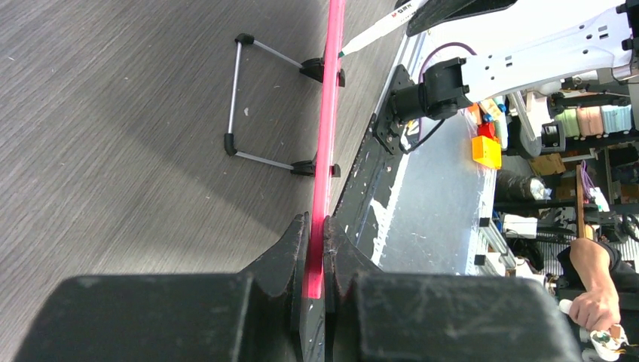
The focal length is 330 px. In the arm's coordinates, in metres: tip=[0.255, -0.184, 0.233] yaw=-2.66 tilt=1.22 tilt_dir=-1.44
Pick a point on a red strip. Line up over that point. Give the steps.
Red strip: pixel (325, 142)
Spot straight below the gripper: (155, 237)
Gap right in the image: about -0.003 m
Gap up in the image: about 0.035 m
Image right, in the arm's axes = (cos(yaw), sin(yaw)) = (cos(-2.66), sin(-2.66)) = (-0.886, -0.463)
Image up, in the arm's axes = (-sin(yaw), cos(yaw)) = (0.463, -0.886)
Move = gap right * image right + gap up * image up = -0.003 * (-0.886, -0.463) + 0.035 * (0.463, -0.886) = (0.019, -0.030) m
New position = tip + move = (0.255, -0.184) + (0.019, -0.030) = (0.274, -0.214) m
Distance to move = sqrt(0.019^2 + (-0.030)^2) = 0.036 m
Already lined up (within 0.02 m)? 0.036 >= 0.02, so no
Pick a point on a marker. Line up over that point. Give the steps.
Marker: pixel (398, 18)
Spot straight below the gripper: (155, 237)
Gap right in the image: about 0.066 m
Gap up in the image: about 0.137 m
Image right, in the arm's axes = (cos(yaw), sin(yaw)) = (cos(-2.66), sin(-2.66)) = (-0.886, -0.463)
Image up, in the arm's axes = (-sin(yaw), cos(yaw)) = (0.463, -0.886)
Move = gap right * image right + gap up * image up = 0.066 * (-0.886, -0.463) + 0.137 * (0.463, -0.886) = (0.005, -0.152) m
New position = tip + move = (0.255, -0.184) + (0.005, -0.152) = (0.260, -0.336) m
Distance to move = sqrt(0.005^2 + (-0.152)^2) = 0.152 m
Already lined up (within 0.02 m)? 0.152 >= 0.02, so no
